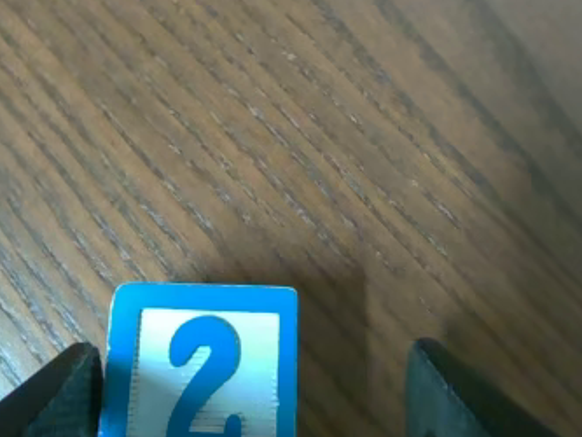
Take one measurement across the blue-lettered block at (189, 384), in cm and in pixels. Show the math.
Physical size ≈ 2.9 cm
Opposite edges: (105, 383), (295, 387)
Apparent size = √((295 − 105)² + (387 − 383)²) = 190 px
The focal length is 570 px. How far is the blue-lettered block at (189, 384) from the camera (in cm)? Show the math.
Depth = focal length × physical size ÷ apparent size = 570 × 2.9 ÷ 190 = 8.7 cm
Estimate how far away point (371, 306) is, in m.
0.121
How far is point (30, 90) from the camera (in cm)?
13.3
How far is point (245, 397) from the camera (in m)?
0.086
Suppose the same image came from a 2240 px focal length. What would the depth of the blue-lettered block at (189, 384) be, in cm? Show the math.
Depth = focal length × physical size ÷ apparent size = 2240 × 2.9 ÷ 190 = 34.2 cm
